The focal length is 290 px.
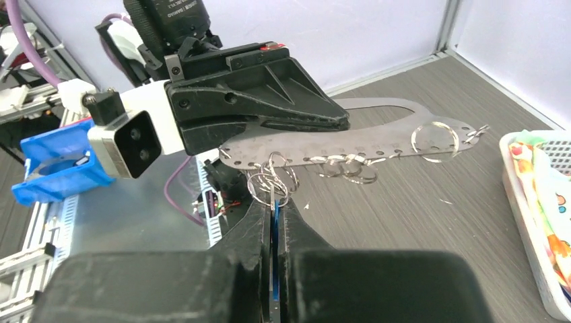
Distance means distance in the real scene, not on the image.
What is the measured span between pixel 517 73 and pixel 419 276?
0.967 m

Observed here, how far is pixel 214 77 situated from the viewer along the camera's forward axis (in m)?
0.203

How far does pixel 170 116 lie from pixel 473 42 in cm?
96.2

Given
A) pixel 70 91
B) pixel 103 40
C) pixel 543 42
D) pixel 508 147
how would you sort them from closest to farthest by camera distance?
pixel 70 91 → pixel 103 40 → pixel 508 147 → pixel 543 42

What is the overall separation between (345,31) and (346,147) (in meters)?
0.777

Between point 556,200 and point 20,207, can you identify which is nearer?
point 556,200

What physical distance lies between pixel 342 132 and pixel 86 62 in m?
0.781

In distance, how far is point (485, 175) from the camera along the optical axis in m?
0.626

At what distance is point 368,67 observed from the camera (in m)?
0.946

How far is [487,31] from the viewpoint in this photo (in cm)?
79.2

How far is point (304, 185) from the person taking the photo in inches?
27.23

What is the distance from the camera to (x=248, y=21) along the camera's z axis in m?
0.724

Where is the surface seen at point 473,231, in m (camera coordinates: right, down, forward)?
(0.372, 0.128, 0.560)

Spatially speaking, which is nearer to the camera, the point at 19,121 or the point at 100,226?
the point at 100,226

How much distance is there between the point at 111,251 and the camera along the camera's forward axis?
0.671 meters

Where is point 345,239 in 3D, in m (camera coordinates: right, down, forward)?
(0.130, 0.153, 0.596)

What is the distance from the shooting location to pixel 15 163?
3.097ft
